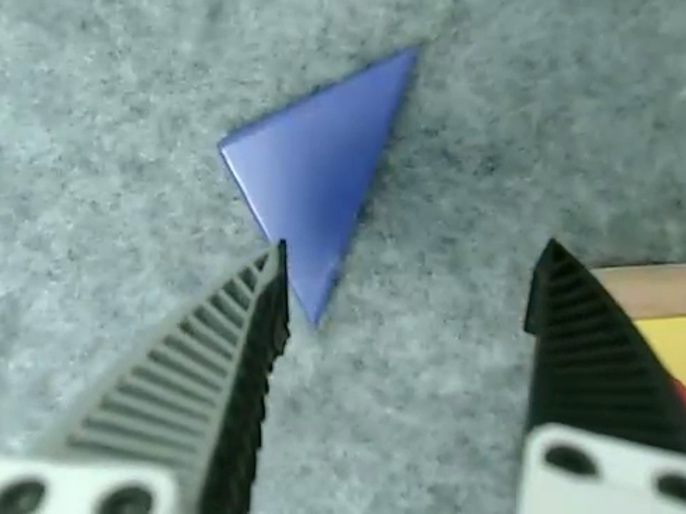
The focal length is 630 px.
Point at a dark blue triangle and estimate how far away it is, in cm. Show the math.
Pixel: (300, 163)
Opposite edges: (228, 135), (368, 187)
Size in the image = √((368 − 228)² + (187 − 135)²) = 149 px
Real size ≈ 3.3 cm
Depth = focal length × real size ÷ size in the image = 630 × 3.3 ÷ 149 = 14.0 cm
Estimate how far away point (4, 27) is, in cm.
14.0
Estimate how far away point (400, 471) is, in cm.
16.5
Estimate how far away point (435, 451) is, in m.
0.164
